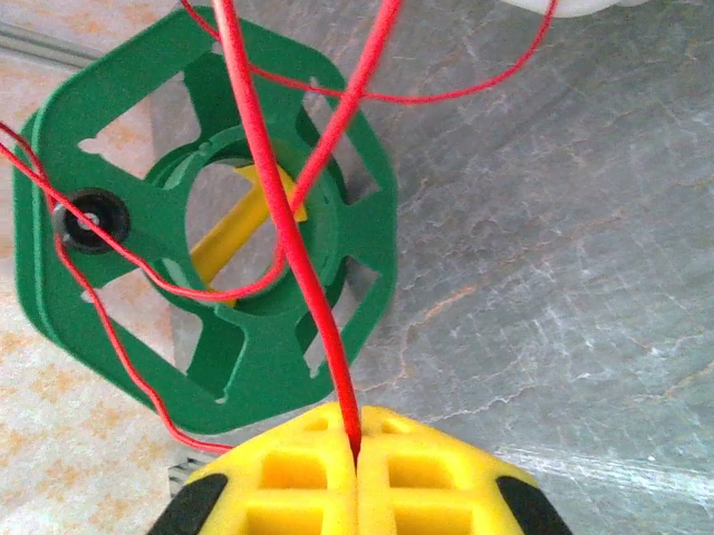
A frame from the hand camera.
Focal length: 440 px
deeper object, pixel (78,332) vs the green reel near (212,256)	The green reel near (212,256).
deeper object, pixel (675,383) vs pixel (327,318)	Pixel (675,383).
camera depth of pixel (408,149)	0.374 m.
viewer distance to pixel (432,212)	0.359 m.
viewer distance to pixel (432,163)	0.358 m.
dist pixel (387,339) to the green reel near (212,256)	0.171 m.
